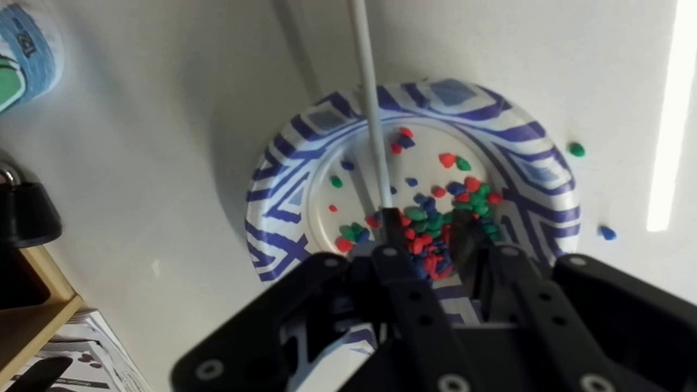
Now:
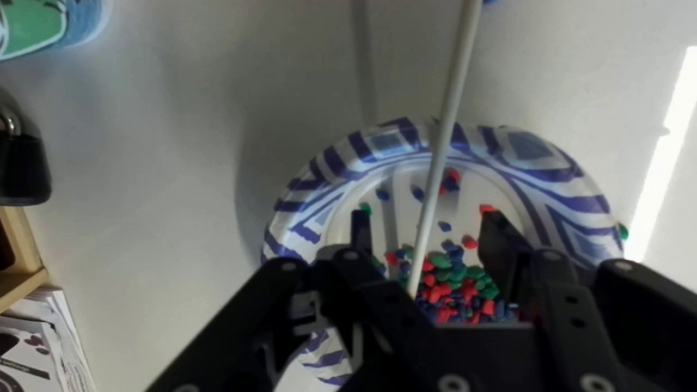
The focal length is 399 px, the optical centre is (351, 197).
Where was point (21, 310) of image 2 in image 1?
[67, 334]
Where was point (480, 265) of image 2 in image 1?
[453, 211]
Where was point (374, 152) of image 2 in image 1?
[316, 130]
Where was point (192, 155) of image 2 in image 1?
[171, 168]
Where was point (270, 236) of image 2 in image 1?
[249, 225]
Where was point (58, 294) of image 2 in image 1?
[95, 315]
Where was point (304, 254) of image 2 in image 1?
[289, 235]
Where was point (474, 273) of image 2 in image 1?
[450, 218]
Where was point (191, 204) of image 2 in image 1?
[183, 211]
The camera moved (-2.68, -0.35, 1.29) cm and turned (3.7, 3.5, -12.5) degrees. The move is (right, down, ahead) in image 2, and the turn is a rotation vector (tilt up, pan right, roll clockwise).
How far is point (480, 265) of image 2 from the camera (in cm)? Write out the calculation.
In image 1: (453, 211)
Lens distortion: small
With the camera's turn undone = (453, 211) rotated by (-3.7, -3.5, 12.5) degrees = (420, 255)
Disparity in x = 420 - 480 = -60 px
Pixels from centre = 420 - 351 = 69 px
Depth = (focal length * move right - pixels from centre * move ahead) / disparity = (399 * (-2.68) - 69 * 1.29) / (-60) = (-1069.32 - 89.01) / (-60) = -1158.33 / (-60) = 19.3 cm
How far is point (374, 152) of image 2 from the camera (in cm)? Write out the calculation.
In image 1: (316, 130)
Lens distortion: small
With the camera's turn undone = (316, 130) rotated by (-3.7, -3.5, 12.5) degrees = (304, 147)
Disparity in x = 304 - 374 = -70 px
Pixels from centre = 304 - 351 = -47 px
Depth = (focal length * move right - pixels from centre * move ahead) / disparity = (399 * (-2.68) - (-47) * 1.29) / (-70) = (-1069.32 - (-60.63)) / (-70) = -1008.69 / (-70) = 14.4 cm
